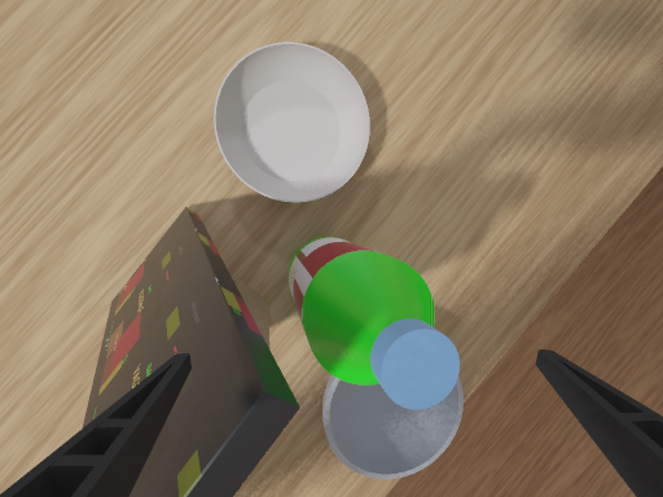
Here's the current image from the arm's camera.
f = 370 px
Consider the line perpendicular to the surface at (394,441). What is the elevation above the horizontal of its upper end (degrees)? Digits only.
35
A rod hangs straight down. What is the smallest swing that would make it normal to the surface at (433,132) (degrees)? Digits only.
0
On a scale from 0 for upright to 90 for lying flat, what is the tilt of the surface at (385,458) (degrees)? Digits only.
18
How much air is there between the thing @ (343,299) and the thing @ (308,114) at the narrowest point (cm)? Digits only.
3
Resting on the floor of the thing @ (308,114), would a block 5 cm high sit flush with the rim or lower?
No.
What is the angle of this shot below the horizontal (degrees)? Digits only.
78
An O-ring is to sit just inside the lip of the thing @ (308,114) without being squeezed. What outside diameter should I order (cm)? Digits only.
11
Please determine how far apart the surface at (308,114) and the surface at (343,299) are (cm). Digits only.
20
